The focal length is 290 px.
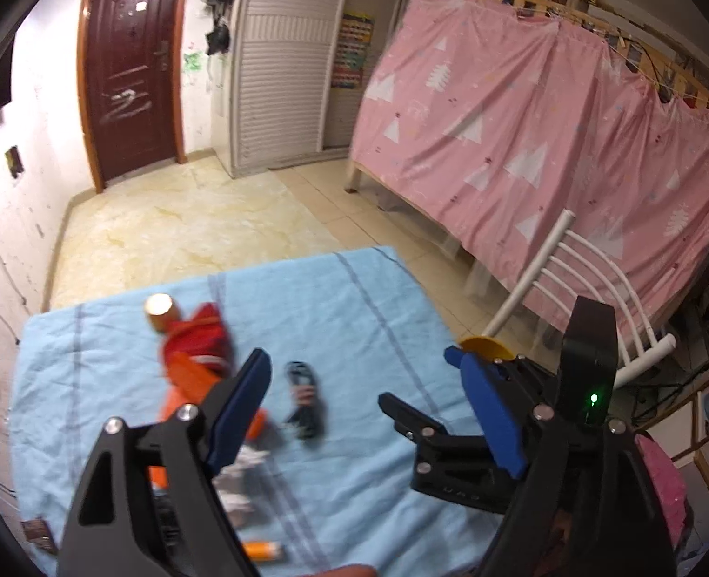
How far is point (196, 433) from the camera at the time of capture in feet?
0.219

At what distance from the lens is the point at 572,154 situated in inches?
33.16

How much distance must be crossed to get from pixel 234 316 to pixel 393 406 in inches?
7.79

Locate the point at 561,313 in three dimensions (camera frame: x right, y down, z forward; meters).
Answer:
(0.921, 0.114, 1.033)

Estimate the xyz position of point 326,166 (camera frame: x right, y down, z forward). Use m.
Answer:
(-0.239, -1.003, 2.221)

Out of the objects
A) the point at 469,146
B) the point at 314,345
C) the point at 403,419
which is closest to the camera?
the point at 403,419

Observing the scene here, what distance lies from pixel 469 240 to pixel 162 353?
1.360m

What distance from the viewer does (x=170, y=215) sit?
1535mm

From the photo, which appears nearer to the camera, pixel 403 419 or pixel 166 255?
pixel 403 419

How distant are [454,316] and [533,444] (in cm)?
136.7

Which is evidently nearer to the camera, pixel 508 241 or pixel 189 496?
pixel 189 496

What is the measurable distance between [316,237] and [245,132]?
3.264ft

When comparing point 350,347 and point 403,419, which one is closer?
point 403,419

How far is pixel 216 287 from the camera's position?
0.309 metres

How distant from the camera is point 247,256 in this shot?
4.611 ft

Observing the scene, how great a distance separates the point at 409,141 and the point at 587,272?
3.712 ft

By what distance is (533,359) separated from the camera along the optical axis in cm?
119.7

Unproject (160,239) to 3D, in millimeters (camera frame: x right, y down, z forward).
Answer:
(-1138, -279, 1384)

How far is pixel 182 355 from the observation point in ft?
0.670

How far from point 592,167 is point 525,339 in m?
0.924

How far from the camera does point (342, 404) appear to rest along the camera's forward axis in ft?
0.811

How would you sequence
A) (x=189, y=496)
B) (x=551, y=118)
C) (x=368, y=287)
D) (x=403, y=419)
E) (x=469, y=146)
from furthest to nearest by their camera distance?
(x=469, y=146), (x=551, y=118), (x=368, y=287), (x=403, y=419), (x=189, y=496)

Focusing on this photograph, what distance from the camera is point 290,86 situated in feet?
5.355
